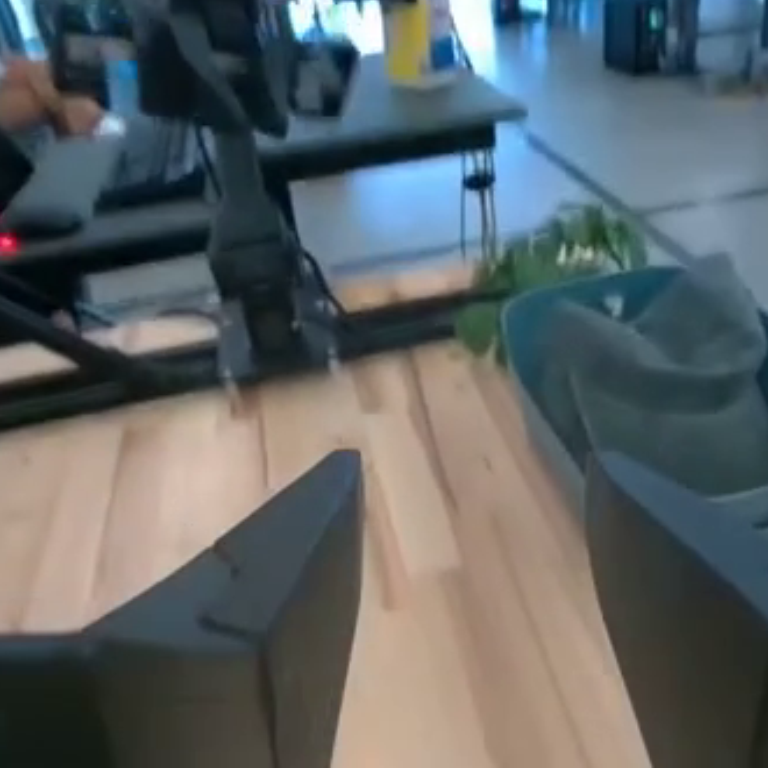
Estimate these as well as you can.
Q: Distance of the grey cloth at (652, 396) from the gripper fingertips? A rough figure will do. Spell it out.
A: forty-three centimetres
